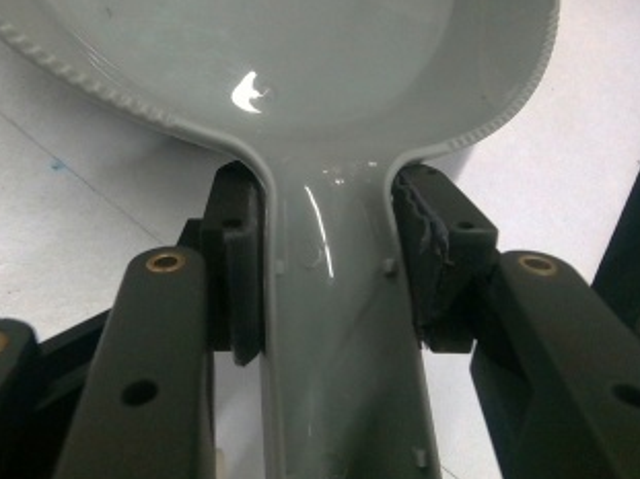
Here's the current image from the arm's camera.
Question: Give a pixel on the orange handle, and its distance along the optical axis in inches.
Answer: not in the image

Question: Please tell me the depth of the point at (599,440) as seen from the camera. Answer in inches.
Answer: 1.9

Question: Who's closer to the camera, the point at (410,91) or the point at (546,288)?
Answer: point at (546,288)

